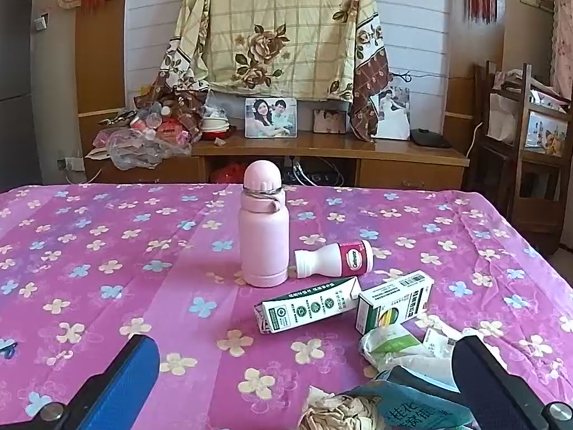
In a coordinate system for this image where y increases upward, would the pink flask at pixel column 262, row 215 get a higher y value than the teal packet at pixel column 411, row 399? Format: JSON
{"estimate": "yes"}
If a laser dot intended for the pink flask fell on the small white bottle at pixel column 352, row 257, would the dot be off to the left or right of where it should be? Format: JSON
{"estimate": "right"}
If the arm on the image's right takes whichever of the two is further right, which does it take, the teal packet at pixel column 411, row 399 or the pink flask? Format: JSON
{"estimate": "the teal packet"}
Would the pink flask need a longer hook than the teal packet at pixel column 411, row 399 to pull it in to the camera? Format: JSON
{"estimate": "yes"}
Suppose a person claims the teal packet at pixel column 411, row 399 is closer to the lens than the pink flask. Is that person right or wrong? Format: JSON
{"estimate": "right"}
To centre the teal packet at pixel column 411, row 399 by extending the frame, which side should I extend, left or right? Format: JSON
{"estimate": "right"}
